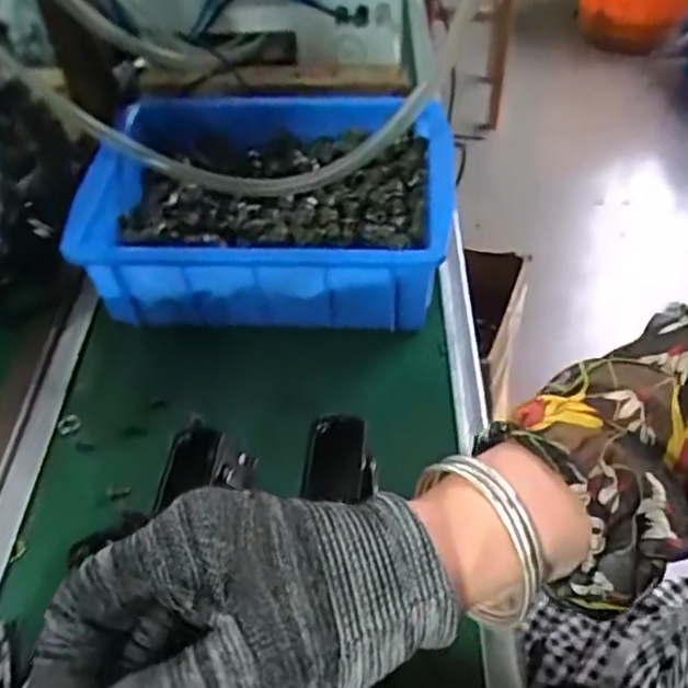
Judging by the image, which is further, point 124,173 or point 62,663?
point 124,173

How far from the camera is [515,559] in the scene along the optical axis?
0.757ft

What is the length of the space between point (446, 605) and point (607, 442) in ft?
0.32

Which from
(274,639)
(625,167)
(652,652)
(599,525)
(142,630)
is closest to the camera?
(274,639)

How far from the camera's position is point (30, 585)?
14.18 inches

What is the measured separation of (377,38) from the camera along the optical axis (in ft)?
2.06

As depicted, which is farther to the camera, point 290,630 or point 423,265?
point 423,265

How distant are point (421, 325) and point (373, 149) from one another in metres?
0.14

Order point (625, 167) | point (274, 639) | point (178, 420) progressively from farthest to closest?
point (625, 167)
point (178, 420)
point (274, 639)

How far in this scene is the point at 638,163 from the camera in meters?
1.51

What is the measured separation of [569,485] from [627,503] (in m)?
0.03

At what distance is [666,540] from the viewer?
0.910 feet

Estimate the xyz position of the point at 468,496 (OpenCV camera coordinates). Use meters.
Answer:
(0.043, 0.053, 0.238)

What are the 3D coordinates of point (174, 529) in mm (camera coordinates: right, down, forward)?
(-51, 55, 205)

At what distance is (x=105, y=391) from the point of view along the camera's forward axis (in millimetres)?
443

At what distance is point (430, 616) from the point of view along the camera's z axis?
8.18 inches

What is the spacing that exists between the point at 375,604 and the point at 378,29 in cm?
54.6

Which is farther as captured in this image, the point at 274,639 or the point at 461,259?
the point at 461,259

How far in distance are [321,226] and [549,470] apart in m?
0.27

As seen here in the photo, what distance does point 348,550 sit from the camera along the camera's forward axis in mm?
209

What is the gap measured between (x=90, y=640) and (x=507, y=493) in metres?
0.14

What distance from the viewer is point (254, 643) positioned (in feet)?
0.64

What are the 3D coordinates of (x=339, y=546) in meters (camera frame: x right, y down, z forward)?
(-0.002, 0.062, 0.209)
